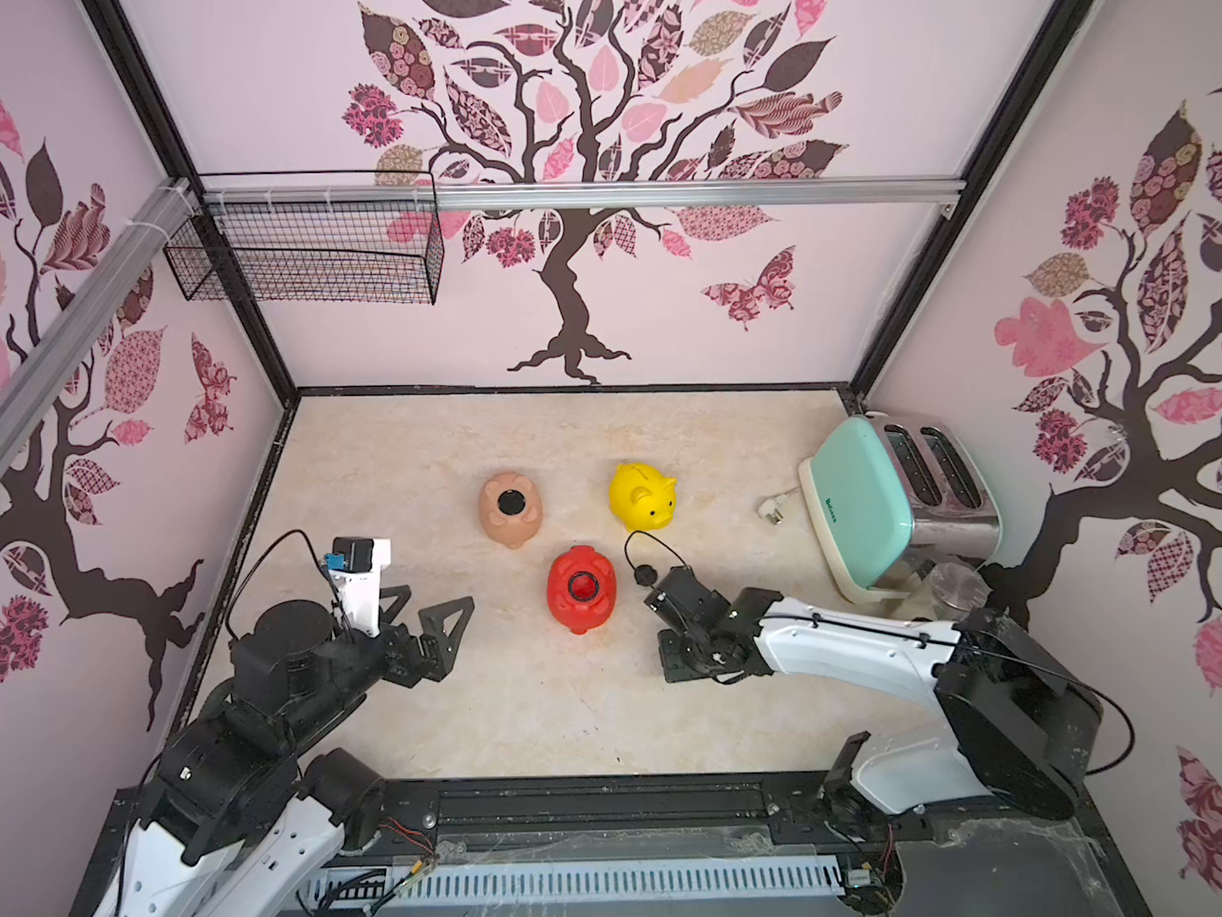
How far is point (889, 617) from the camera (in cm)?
91.1
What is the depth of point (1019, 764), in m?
0.430
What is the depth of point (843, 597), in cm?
93.5
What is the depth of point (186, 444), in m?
0.936
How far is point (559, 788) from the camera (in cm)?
77.9
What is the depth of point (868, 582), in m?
0.910
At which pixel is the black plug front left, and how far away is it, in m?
(511, 502), 0.951 m
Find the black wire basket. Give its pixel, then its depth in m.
(373, 255), 0.827 m
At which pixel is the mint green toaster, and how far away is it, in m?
(892, 500), 0.851 m
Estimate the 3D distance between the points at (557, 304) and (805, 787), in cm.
86.0
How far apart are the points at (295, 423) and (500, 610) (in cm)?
58.4
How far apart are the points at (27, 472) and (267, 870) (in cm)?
48.3
